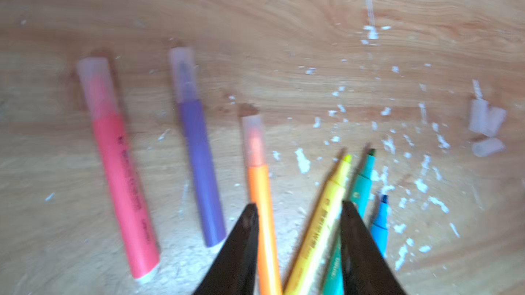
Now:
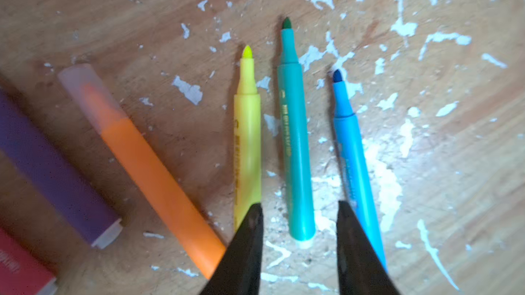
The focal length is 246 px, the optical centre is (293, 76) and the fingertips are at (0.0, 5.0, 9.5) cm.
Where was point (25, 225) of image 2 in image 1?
[155, 205]
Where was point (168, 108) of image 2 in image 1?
[286, 167]
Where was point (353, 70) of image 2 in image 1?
[390, 198]
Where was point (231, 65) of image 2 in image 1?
[331, 158]
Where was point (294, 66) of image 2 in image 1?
[368, 181]
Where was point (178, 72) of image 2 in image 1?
[301, 146]
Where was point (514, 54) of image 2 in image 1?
[464, 230]
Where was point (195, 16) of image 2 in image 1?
[325, 116]
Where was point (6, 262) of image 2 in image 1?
[142, 230]
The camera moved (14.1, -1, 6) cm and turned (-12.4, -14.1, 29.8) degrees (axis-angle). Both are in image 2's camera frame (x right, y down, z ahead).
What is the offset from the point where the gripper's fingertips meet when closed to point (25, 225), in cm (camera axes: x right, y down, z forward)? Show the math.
Match in image 1: (155, 205)
Lens distortion: small
Corrected for the turn = (155, 205) rotated by (12.4, 14.1, -29.8) degrees = (288, 167)
Shift in x = 288 - 25 = 263 px
Pixels from centre = 288 - 293 = -5 px
Depth = (focal length * move right - pixels from centre * move ahead) / shift = (246 * 14.1 - (-5) * 6) / 263 = (3468.6 - (-30)) / 263 = 3498.6 / 263 = 13.3 cm
Right of the camera: about -14.6 cm
Down from the camera: about 7.6 cm
From the fingertips = (right, down, depth) - fingertips = (-14.6, 7.6, 13.3) - (0.0, 5.0, 9.5) = (-14.6, 2.6, 3.8) cm
Between the fingers? no
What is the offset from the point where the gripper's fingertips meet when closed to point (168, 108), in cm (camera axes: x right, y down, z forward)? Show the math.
Match in image 1: (286, 167)
Lens distortion: small
Corrected for the turn = (286, 167) rotated by (12.4, 14.1, -29.8) degrees = (377, 91)
Shift in x = 377 - 168 = 209 px
Pixels from centre = 377 - 293 = 84 px
Depth = (focal length * move right - pixels from centre * move ahead) / shift = (246 * 14.1 - 84 * 6) / 209 = (3468.6 - 504) / 209 = 2964.6 / 209 = 14.2 cm
Right of the camera = (x - centre x) * depth / focal length = (168 - 293) * 14.2 / 246 = -7.2 cm
Down from the camera = (y - centre y) * depth / focal length = (108 - 76) * 14.2 / 246 = 1.8 cm
From the fingertips = (right, down, depth) - fingertips = (-7.2, 1.8, 14.2) - (0.0, 5.0, 9.5) = (-7.2, -3.2, 4.7) cm
Between the fingers? no
